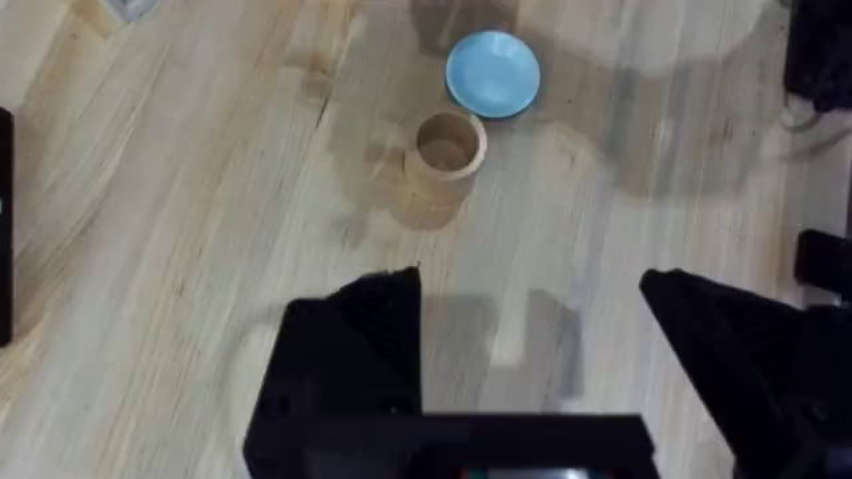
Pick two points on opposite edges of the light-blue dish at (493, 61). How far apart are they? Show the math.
Physical size: about 7.9 cm
Edges: (450, 53), (535, 95)
Size in pixels = sqrt((535 - 450)^2 + (95 - 53)^2) = 95 px
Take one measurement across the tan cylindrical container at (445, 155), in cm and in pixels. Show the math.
Physical size: about 7.0 cm
Edges: (427, 199), (461, 111)
Size in pixels = sqrt((461 - 427)^2 + (199 - 111)^2) = 94 px
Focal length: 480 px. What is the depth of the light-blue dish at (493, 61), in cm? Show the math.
Depth = focal length * physical size / size in pixels = 480 * 7.9 / 95 = 39.9 cm
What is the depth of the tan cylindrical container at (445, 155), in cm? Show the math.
Depth = focal length * physical size / size in pixels = 480 * 7.0 / 94 = 35.7 cm
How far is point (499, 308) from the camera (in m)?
0.374
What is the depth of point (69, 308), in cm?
35.4
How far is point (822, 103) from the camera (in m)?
0.425
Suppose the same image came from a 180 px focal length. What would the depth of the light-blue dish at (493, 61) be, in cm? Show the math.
Depth = focal length * physical size / size in pixels = 180 * 7.9 / 95 = 15.0 cm
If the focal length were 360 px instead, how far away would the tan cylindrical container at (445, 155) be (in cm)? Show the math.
Depth = focal length * physical size / size in pixels = 360 * 7.0 / 94 = 26.8 cm
